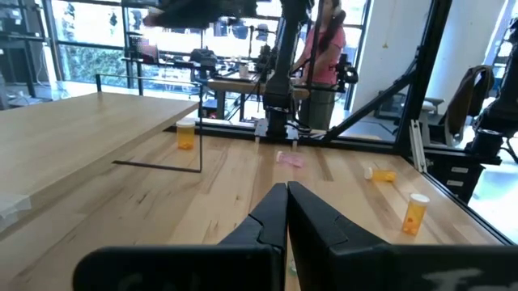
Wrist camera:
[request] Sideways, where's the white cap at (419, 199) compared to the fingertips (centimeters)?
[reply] Right 22.2cm
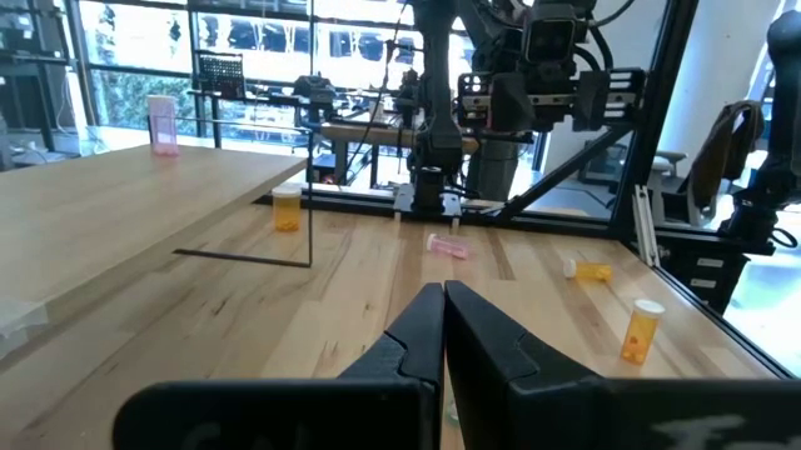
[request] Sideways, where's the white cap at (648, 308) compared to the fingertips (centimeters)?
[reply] Right 22.3cm
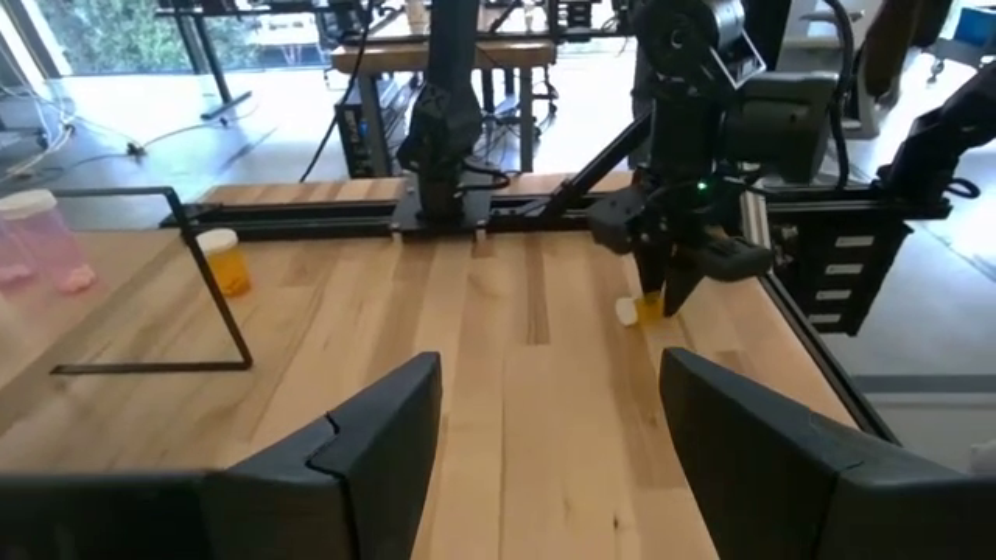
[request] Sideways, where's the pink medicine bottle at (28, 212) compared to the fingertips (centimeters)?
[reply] Left 28.2cm
